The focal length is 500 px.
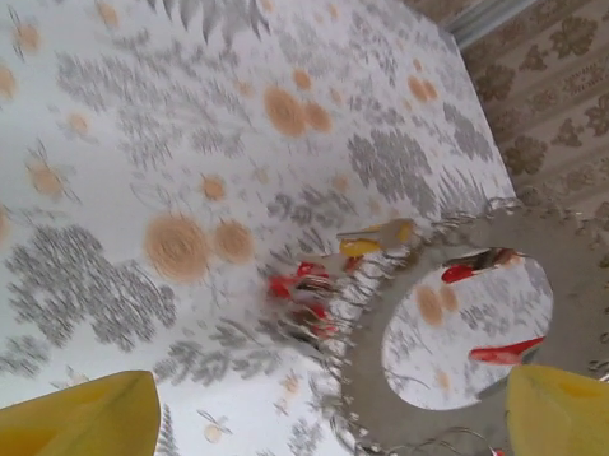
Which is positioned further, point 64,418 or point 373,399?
point 373,399

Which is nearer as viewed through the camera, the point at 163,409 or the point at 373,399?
the point at 373,399

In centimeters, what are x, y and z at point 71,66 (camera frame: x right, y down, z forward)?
(-13.6, -9.4, 29.0)

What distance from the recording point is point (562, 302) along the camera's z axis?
18.5 cm

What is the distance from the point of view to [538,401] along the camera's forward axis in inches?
3.14

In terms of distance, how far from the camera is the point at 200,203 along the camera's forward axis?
320 mm

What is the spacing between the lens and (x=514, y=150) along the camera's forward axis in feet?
2.658

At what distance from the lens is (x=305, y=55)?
1.562 feet

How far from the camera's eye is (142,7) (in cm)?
34.7

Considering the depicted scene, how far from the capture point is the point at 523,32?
80.7 centimetres

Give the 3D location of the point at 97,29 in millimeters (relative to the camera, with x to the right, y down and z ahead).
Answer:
(-131, -126, 313)

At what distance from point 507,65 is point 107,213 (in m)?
0.765

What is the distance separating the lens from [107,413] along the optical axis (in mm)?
77

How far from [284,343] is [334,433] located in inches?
2.61

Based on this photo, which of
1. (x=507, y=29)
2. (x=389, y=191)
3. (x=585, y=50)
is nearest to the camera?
(x=389, y=191)

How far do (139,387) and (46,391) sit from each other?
16.5 cm

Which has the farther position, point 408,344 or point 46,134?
point 408,344

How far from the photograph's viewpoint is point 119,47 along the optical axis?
0.320 m

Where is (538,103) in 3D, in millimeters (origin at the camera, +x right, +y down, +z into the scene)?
(382, -203, 785)

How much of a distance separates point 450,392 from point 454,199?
0.795ft

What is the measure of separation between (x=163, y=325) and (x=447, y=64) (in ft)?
2.139

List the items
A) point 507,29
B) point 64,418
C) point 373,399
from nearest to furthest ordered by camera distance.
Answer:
point 64,418
point 373,399
point 507,29

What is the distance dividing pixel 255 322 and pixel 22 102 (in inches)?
7.09
